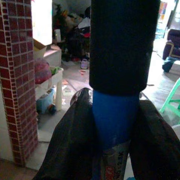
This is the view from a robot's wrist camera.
(1) what depth is pixel column 136, row 114 at
No need to be exact.
Solution: 3 in
(2) Is pixel column 107, row 134 more distant from the camera than 2 in? Reply YES or NO.
Solution: YES
(3) Estimate how far from the lens pixel column 15, row 95 is. No need to be exact.
Solution: 26 in
